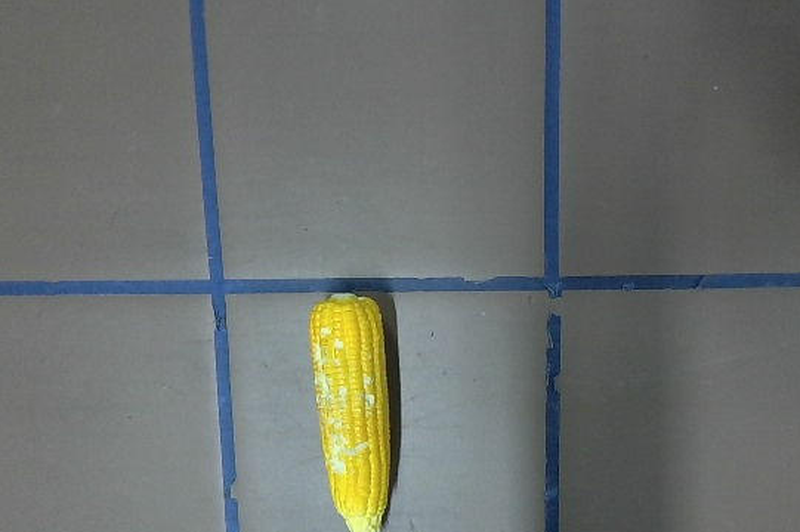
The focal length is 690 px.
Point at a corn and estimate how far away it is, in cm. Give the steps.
Location: (348, 350)
Edges: (321, 425), (388, 419)
Size in the image = √((388 - 321)² + (425 - 419)²) = 67 px
Physical size ≈ 4.4 cm
Depth = focal length × physical size / size in the image = 690 × 4.4 / 67 = 45.3 cm
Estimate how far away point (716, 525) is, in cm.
50.9
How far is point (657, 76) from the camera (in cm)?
46.0
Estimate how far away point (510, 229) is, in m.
0.477
